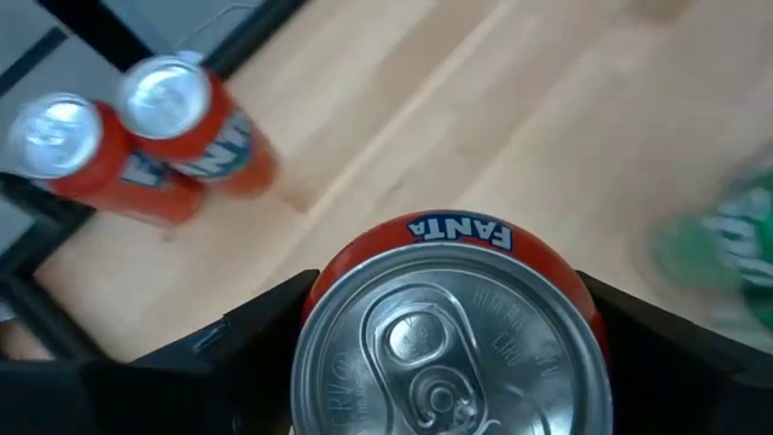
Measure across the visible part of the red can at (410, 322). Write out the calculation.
Actual size ~ 5.5 cm
Endpoints: (302, 322), (602, 322)
Size in the image = 602 - 302 = 300 px
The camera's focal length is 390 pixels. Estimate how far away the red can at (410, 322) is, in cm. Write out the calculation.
Distance from the camera = focal length * actual size / size in the image = 390 * 5.5 / 300 = 7.2 cm
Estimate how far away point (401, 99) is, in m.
0.366
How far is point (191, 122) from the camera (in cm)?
23.3
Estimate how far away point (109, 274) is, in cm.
33.9
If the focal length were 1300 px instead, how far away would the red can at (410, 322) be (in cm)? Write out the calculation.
Distance from the camera = focal length * actual size / size in the image = 1300 * 5.5 / 300 = 23.8 cm
